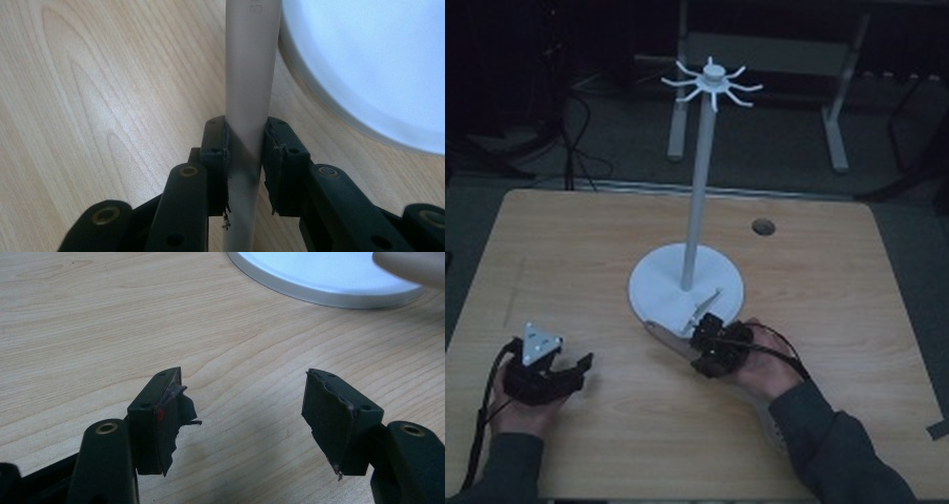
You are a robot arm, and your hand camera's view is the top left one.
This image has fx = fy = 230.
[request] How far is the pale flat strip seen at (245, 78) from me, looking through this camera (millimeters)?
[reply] 79 millimeters
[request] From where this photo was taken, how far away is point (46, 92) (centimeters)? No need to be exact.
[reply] 14 centimeters
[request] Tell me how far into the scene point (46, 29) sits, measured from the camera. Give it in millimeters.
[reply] 140 millimeters
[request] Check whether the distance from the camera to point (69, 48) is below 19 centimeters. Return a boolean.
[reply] true
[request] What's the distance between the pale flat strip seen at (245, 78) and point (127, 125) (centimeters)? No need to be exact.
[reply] 9 centimeters
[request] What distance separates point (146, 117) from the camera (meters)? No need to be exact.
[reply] 0.14 meters
